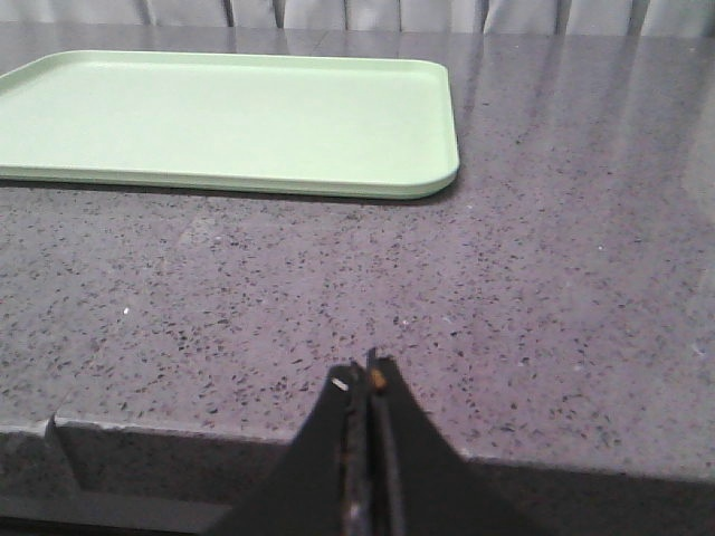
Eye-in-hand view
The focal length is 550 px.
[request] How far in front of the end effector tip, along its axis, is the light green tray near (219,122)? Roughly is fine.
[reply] 0.31 m
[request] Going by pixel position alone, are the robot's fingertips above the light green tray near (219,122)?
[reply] no
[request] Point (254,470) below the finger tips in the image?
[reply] yes
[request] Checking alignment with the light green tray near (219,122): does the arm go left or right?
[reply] left
